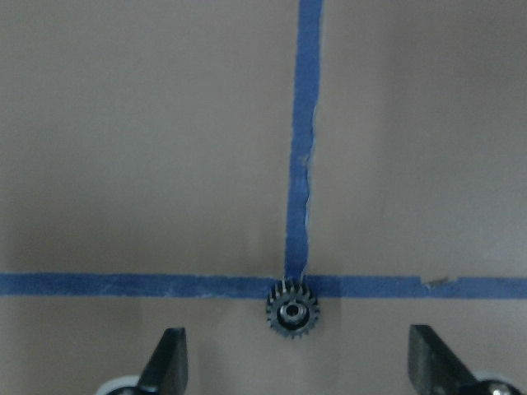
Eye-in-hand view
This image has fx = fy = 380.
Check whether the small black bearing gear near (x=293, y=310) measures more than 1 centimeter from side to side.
yes
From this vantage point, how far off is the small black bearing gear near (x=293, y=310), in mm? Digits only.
160
